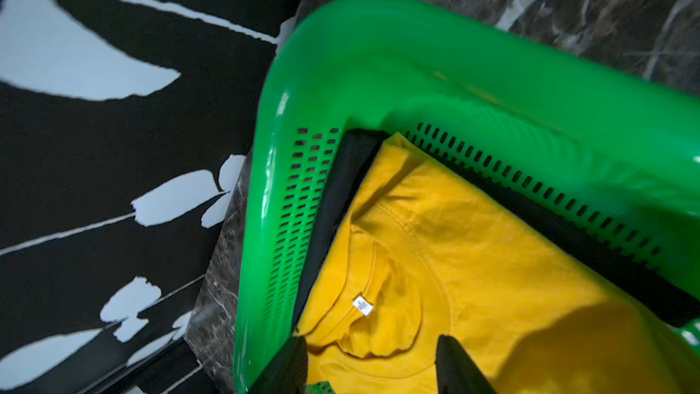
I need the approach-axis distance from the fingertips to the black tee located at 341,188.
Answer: Still 0.102 metres.
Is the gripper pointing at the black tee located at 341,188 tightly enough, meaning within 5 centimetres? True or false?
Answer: true
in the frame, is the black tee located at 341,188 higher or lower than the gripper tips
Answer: The black tee located at 341,188 is higher in the frame.
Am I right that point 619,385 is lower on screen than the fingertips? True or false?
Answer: True.
